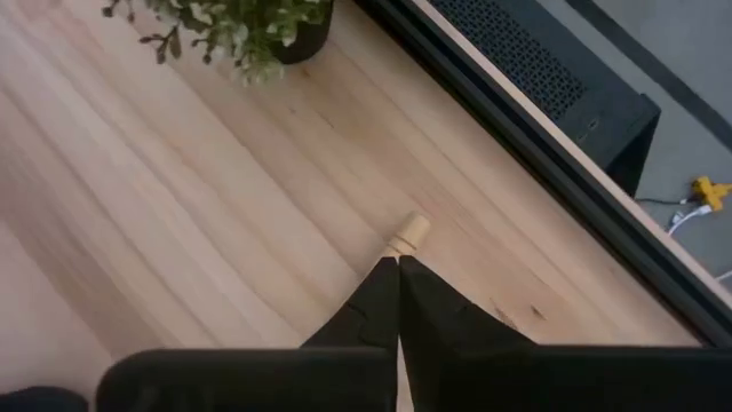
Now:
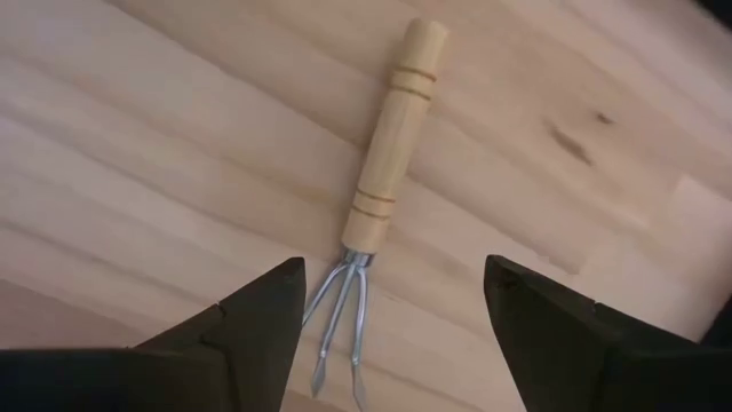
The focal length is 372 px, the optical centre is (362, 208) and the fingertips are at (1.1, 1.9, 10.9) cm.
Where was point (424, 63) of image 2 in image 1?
[409, 237]
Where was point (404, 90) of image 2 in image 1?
[394, 249]
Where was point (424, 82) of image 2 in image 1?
[408, 248]
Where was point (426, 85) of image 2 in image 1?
[408, 250]
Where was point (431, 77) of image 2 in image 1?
[413, 246]
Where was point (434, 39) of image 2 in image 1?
[416, 225]
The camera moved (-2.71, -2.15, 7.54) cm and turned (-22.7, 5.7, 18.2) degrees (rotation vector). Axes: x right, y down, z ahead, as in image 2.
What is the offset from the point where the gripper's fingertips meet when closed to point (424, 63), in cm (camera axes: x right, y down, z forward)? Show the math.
Same point in image 1: (409, 237)
Lens distortion: small
Corrected for the turn = (409, 237) rotated by (22.7, -5.7, -18.2) degrees = (356, 77)
Disparity in x = 356 - 424 = -68 px
Pixels from centre = 356 - 362 = -6 px
Depth = (focal length · move right - pixels from centre · move ahead) / disparity = (372 · (-2.71) - (-6) · 7.54) / (-68) = (-1008.12 - (-45.24)) / (-68) = -962.88 / (-68) = 14.2 cm
Right of the camera = (x - centre x) · depth / focal length = (424 - 362) · 14.2 / 372 = 2.4 cm
Down from the camera = (y - centre y) · depth / focal length = (63 - 208) · 14.2 / 372 = -5.5 cm
Offset = (right, down, depth) - fingertips = (2.4, -5.5, 14.2) - (1.1, 1.9, 10.9) = (1.3, -7.4, 3.3) cm
If I closed now, would that point be between the fingertips? no
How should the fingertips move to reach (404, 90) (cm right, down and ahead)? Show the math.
Same point in image 1: (394, 249)
Lens distortion: small
Corrected for the turn = (394, 249) rotated by (22.7, -5.7, -18.2) degrees = (345, 94)
Disparity in x = 345 - 404 = -59 px
Pixels from centre = 345 - 362 = -17 px
Depth = (focal length · move right - pixels from centre · move ahead) / disparity = (372 · (-2.71) - (-17) · 7.54) / (-59) = (-1008.12 - (-128.18)) / (-59) = -879.94 / (-59) = 14.9 cm
Right of the camera = (x - centre x) · depth / focal length = (404 - 362) · 14.9 / 372 = 1.7 cm
Down from the camera = (y - centre y) · depth / focal length = (90 - 208) · 14.9 / 372 = -4.7 cm
Offset = (right, down, depth) - fingertips = (1.7, -4.7, 14.9) - (1.1, 1.9, 10.9) = (0.6, -6.6, 4.0) cm
If I closed now, would that point be between the fingertips? no
